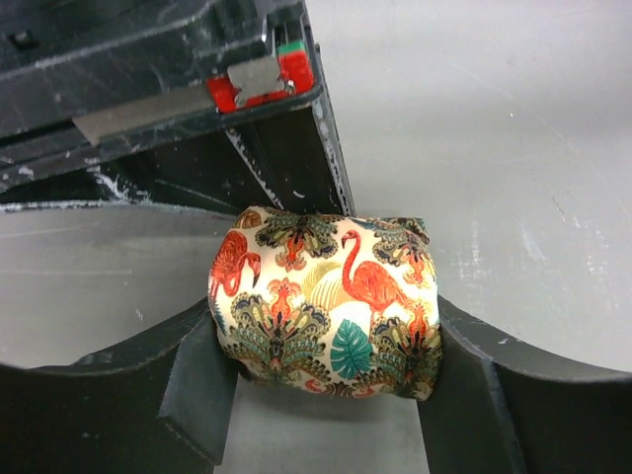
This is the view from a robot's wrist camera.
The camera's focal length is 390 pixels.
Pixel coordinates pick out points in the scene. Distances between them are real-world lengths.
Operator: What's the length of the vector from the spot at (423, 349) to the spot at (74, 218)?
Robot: About 154 millimeters
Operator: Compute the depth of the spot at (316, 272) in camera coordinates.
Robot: About 104 millimeters
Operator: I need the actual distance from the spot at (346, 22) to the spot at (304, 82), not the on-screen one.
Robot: About 154 millimeters
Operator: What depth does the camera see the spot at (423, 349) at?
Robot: About 100 millimeters
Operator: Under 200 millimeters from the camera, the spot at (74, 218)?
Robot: Yes
